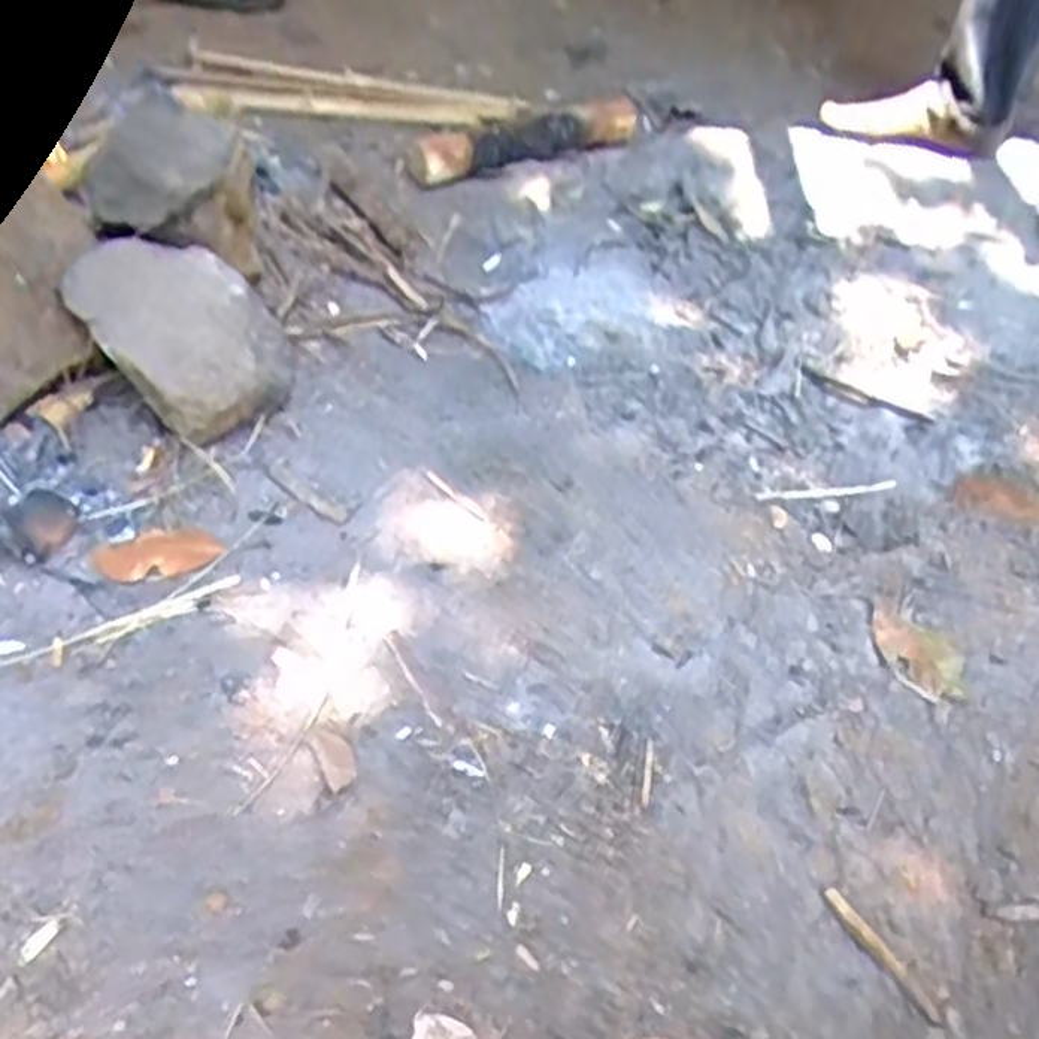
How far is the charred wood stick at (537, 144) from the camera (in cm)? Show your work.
Edges: (407, 167), (639, 112)
Physical span ≈ 33.4 cm
Span in the image = √((639 - 407)² + (167 - 112)²) = 238 px
Focal length ≈ 1040 px
Depth = focal length × physical span / span in the image = 1040 × 33.4 / 238 = 145.9 cm
